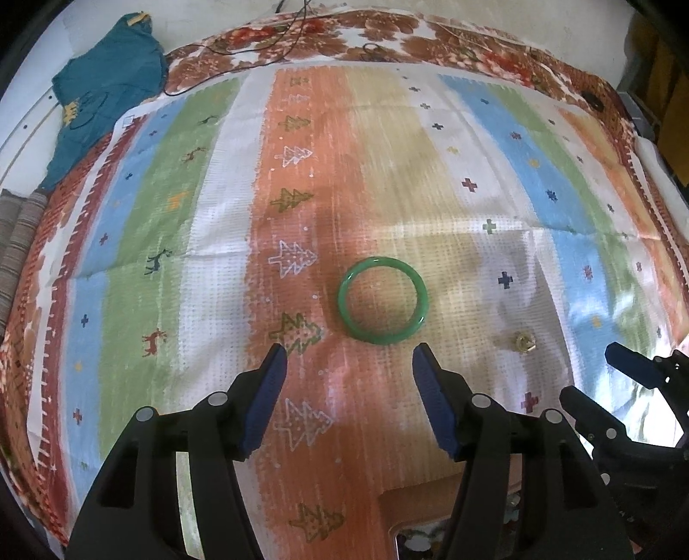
What distance is the striped cloth at (172, 207) from the camera at?
Options: 243 mm | 142 mm | 83 mm | 415 mm
243 mm
Pixel (253, 468) — depth?
Options: 148 mm | 258 mm
148 mm
how far is it the striped cloth at (172, 207) to pixel (370, 491)
Options: 179 mm | 96 mm | 51 mm | 335 mm
335 mm
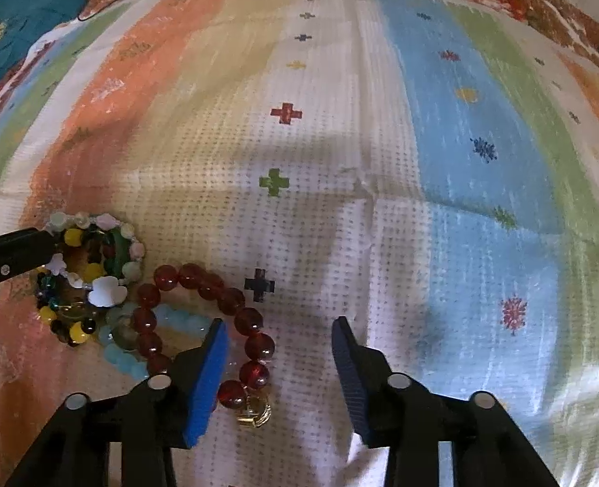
What distance is pixel (443, 414) from the camera at?
Options: 66 mm | 112 mm
66 mm
Pixel (251, 477) — depth?
Options: 60 mm | 19 mm | 104 mm | 34 mm
104 mm
how far is it pixel (206, 319) to pixel (374, 163)
Options: 124 mm | 181 mm | 262 mm
124 mm
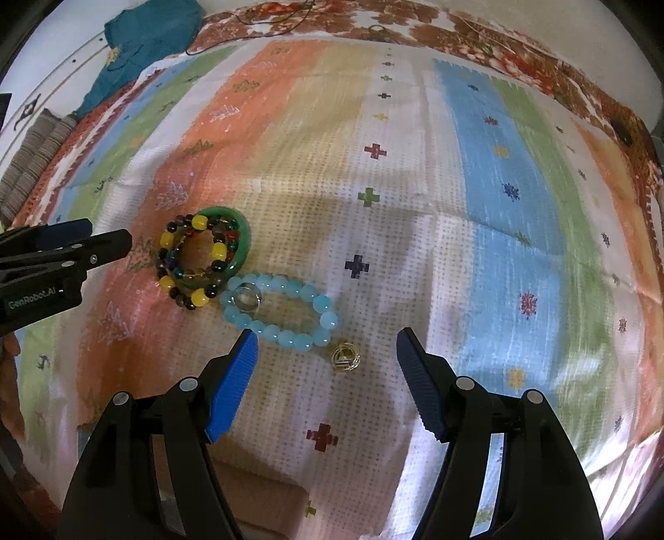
What distance is pixel (489, 280) from the camera at?
Options: 163 mm | 98 mm
163 mm
Pixel (222, 396) — depth?
Options: 129 mm | 224 mm | 74 mm | 42 mm
74 mm
how far is it pixel (222, 396) to pixel (245, 300)
Options: 97 mm | 47 mm | 23 mm | 11 mm
97 mm
